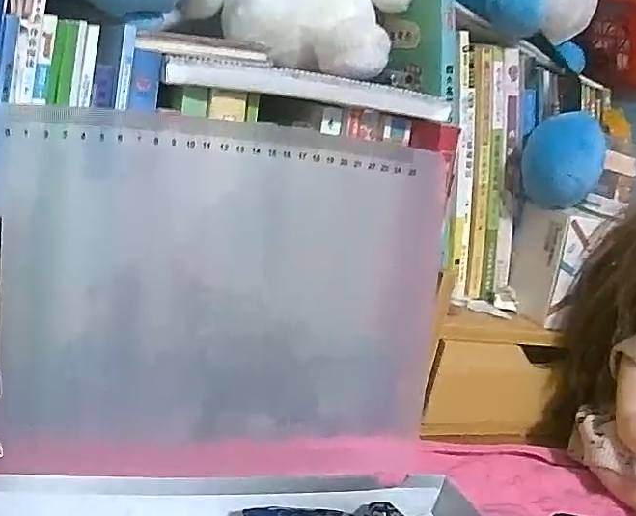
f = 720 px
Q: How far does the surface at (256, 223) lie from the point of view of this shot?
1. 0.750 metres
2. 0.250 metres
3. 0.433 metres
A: 3. 0.433 metres
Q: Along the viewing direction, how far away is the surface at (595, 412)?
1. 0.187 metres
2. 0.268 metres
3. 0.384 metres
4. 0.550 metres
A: 4. 0.550 metres
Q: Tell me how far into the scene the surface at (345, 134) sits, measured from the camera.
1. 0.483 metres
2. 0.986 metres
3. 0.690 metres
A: 1. 0.483 metres
